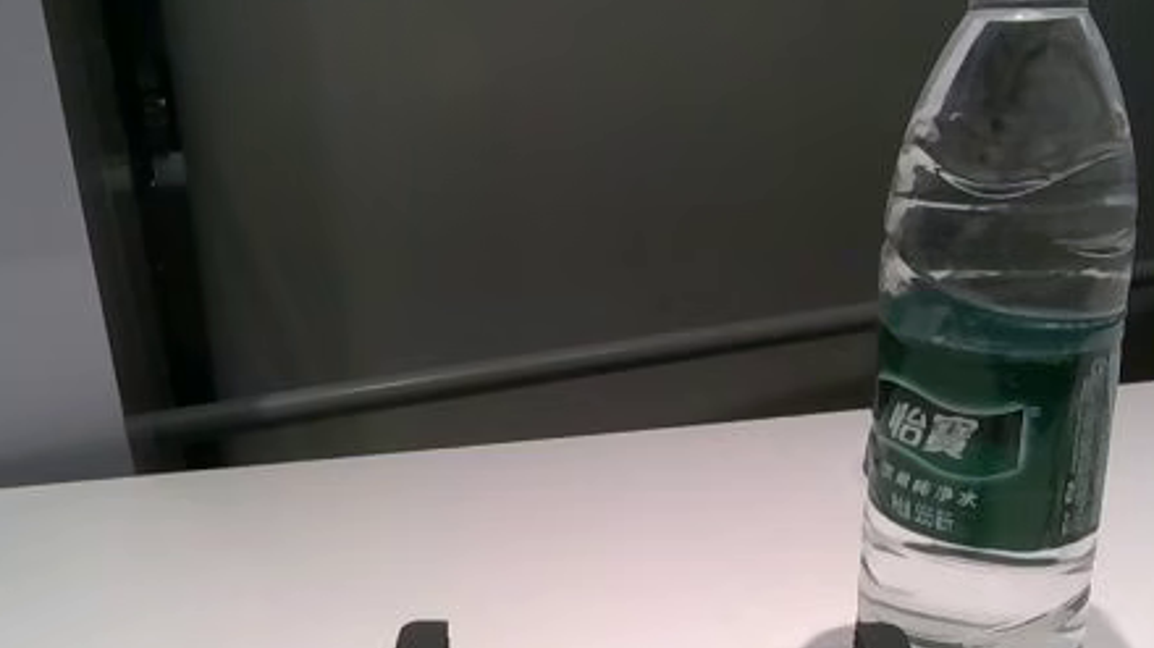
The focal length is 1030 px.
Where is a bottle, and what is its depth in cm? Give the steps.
Location: (1011, 211)
Endpoints: (880, 294), (1120, 320)
Span in the image = sqrt((1120 - 880)^2 + (320 - 294)^2) = 241 px
Actual span: about 5.6 cm
Depth = focal length * actual span / span in the image = 1030 * 5.6 / 241 = 23.9 cm
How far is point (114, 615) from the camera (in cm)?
36.4
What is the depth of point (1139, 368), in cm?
112.8
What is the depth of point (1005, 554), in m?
0.25
